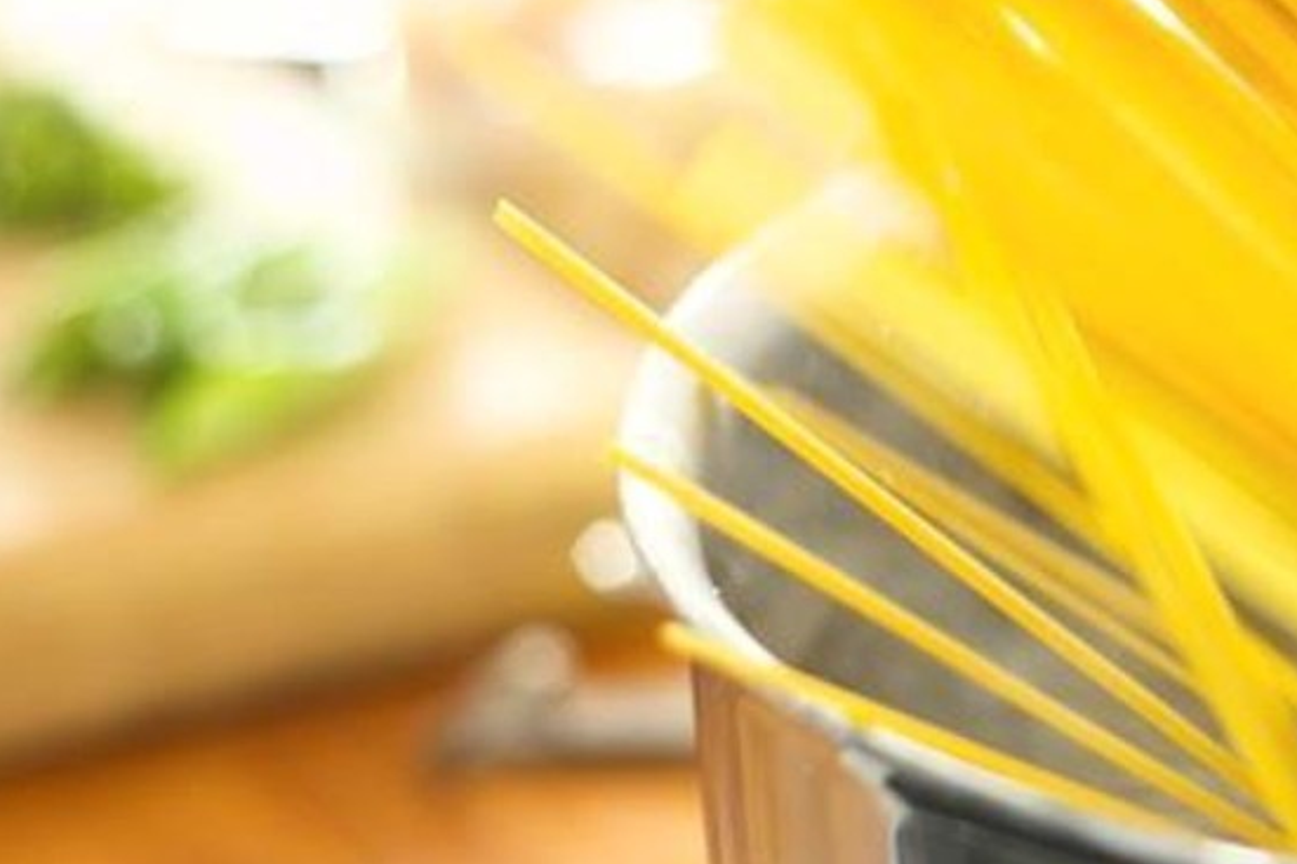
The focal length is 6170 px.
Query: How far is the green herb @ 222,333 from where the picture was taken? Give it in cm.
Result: around 101.8 cm
